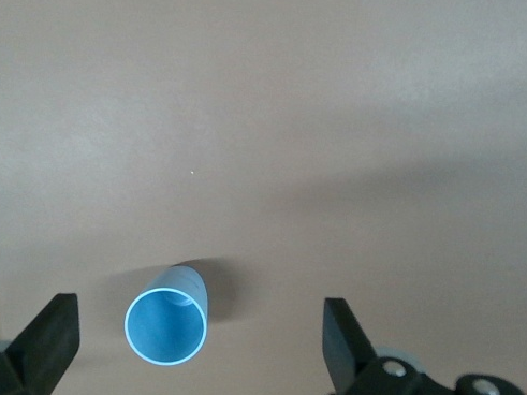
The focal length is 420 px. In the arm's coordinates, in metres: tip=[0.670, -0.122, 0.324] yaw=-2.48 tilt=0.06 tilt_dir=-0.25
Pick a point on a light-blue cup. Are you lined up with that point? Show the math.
Light-blue cup: pixel (165, 322)
Going straight down, the gripper lands at: (229, 204)
Error right in the image ≈ -0.074 m
Error up in the image ≈ -0.130 m
Image right, in the arm's axes = (cos(yaw), sin(yaw)) = (cos(-2.48), sin(-2.48)) = (-0.789, -0.614)
Image up, in the arm's axes = (-sin(yaw), cos(yaw)) = (0.614, -0.789)
Move = error right * image right + error up * image up = -0.074 * (-0.789, -0.614) + (-0.130) * (0.614, -0.789) = (-0.021, 0.148) m
Goal = tip + move = (0.670, -0.122) + (-0.021, 0.148) = (0.649, 0.026) m
Length of the move = sqrt((-0.021)^2 + 0.148^2) = 0.149 m
Lined up (within 0.02 m)? 0.149 >= 0.02, so no
